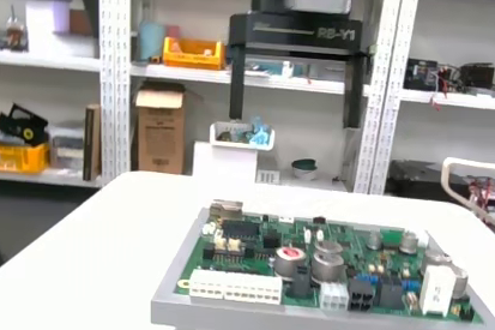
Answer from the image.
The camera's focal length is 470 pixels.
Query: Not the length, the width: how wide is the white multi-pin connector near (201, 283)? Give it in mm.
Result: 17 mm.
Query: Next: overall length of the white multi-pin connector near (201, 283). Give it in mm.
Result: 55 mm.
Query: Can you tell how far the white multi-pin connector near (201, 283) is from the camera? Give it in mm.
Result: 276 mm.
